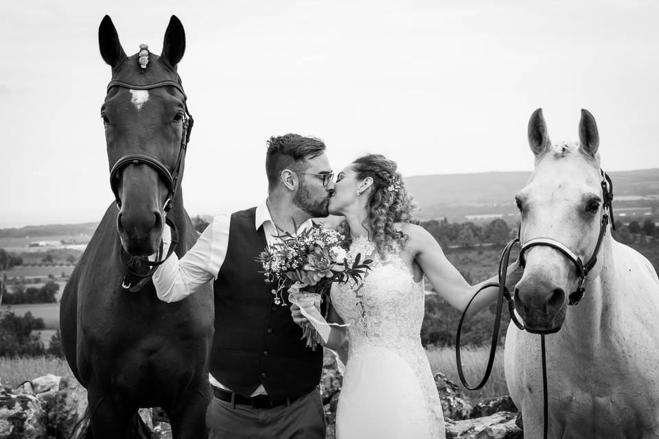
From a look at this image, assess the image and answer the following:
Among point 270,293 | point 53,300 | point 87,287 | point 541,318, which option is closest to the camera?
point 541,318

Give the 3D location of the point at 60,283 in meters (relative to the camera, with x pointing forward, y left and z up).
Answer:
(28.81, 12.58, -3.00)

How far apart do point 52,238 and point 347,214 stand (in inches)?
1743

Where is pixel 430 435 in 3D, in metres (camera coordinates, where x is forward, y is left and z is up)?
(3.42, -0.56, -1.20)

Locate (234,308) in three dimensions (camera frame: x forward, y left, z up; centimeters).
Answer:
(348, 54, -50)

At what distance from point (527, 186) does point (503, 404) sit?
385 centimetres

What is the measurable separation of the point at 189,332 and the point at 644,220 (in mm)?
20417

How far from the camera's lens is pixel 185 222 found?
428 cm

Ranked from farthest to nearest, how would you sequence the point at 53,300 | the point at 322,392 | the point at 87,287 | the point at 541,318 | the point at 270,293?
the point at 53,300
the point at 322,392
the point at 87,287
the point at 270,293
the point at 541,318

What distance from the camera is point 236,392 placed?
337cm

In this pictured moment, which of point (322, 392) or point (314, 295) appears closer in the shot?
point (314, 295)

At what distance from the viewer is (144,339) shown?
3885 mm

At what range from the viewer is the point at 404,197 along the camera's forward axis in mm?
3740

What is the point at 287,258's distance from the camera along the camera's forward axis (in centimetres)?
315

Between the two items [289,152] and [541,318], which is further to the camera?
[289,152]

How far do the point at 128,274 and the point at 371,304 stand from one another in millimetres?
1480

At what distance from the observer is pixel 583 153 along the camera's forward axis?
10.9 feet

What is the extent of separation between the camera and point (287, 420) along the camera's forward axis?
3342 millimetres

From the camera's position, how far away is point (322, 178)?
364 centimetres

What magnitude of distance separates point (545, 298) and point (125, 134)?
2.31 m

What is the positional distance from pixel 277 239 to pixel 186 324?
0.98 metres

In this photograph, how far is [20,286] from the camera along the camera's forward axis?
2802cm

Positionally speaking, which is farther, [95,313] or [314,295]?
[95,313]
